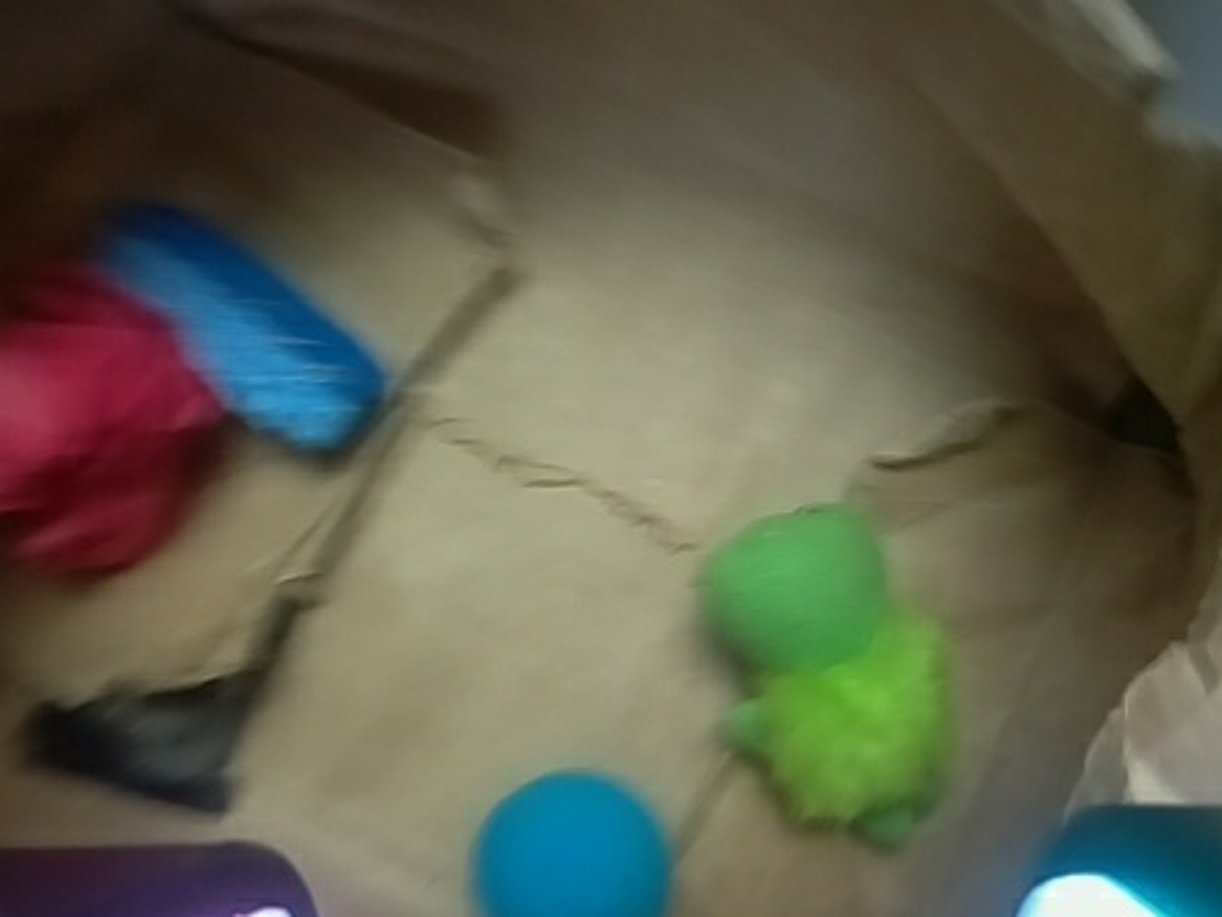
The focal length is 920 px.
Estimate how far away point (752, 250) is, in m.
0.211
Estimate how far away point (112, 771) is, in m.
0.198
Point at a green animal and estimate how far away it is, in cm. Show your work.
Pixel: (824, 666)
Edge pixels: (754, 696), (947, 657)
Span in the image = sqrt((947 - 754)**2 + (696 - 657)**2) = 197 px
True span ~ 3.9 cm
Depth = focal length * true span / span in the image = 920 * 3.9 / 197 = 18.2 cm
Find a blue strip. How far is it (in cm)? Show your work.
Pixel: (239, 355)
Edge pixels: (115, 224), (357, 430)
Span in the image = sqrt((357 - 115)**2 + (430 - 224)**2) = 318 px
True span ~ 6.8 cm
Depth = focal length * true span / span in the image = 920 * 6.8 / 318 = 19.7 cm
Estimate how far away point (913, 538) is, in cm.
20.5
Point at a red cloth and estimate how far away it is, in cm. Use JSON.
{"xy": [56, 430], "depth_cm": 16.1}
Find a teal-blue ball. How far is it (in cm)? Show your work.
Pixel: (577, 871)
Edge pixels: (472, 875), (671, 875)
Span in the image = 671 - 472 = 199 px
True span ~ 4.0 cm
Depth = focal length * true span / span in the image = 920 * 4.0 / 199 = 18.5 cm
